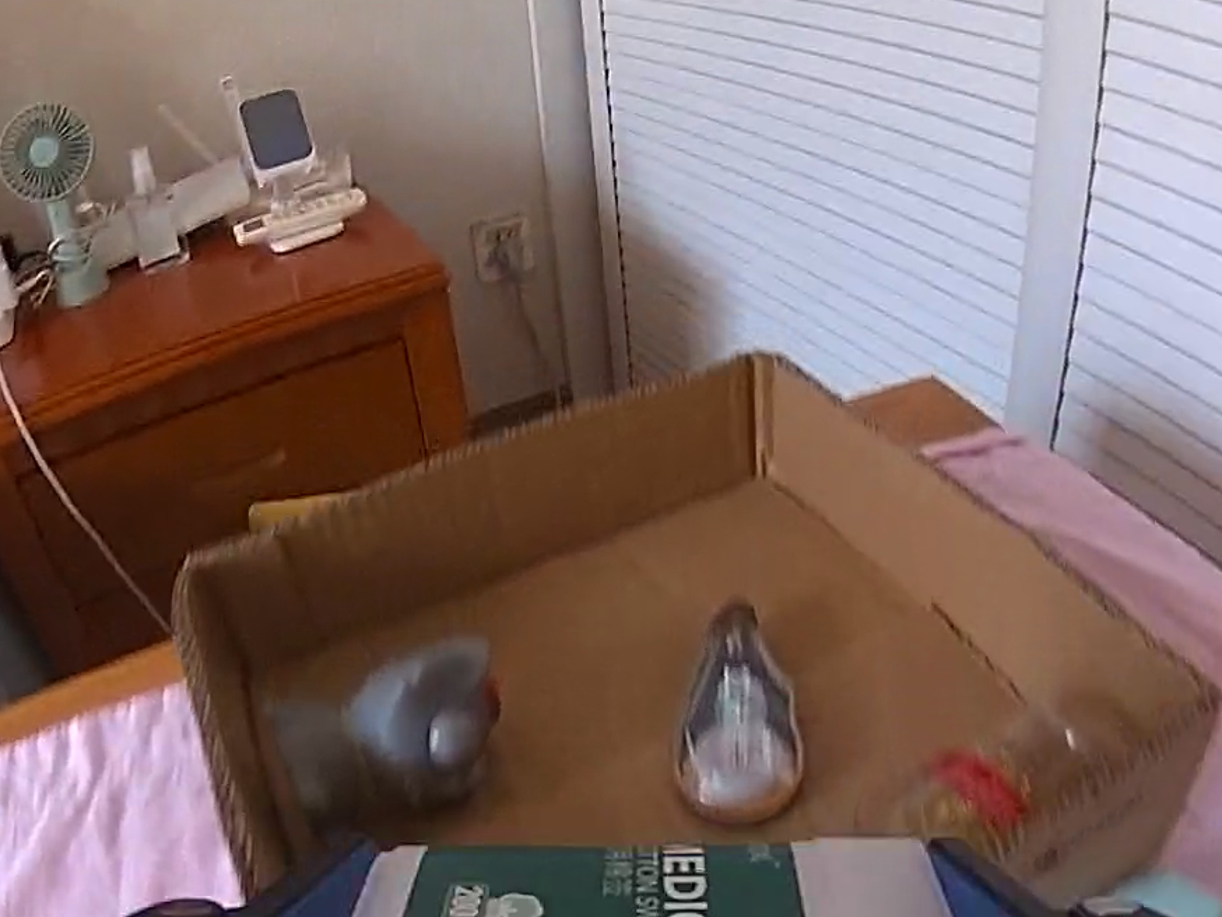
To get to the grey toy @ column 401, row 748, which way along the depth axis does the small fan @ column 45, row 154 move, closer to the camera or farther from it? closer
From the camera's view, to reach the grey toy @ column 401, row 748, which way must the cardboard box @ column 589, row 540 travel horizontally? left
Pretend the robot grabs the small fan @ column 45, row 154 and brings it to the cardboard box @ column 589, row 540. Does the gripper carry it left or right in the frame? right
